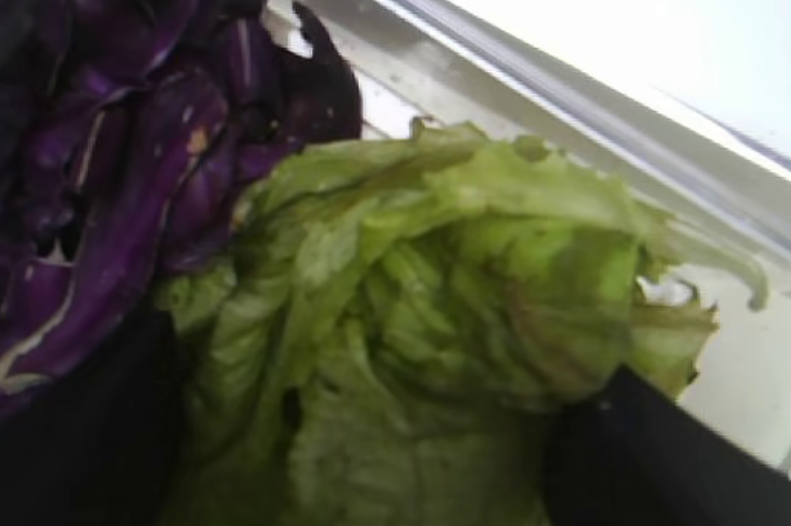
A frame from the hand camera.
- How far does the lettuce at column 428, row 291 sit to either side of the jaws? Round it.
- right by 1 cm
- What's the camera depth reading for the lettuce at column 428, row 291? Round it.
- approximately 9 cm
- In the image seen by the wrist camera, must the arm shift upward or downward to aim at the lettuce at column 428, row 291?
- up
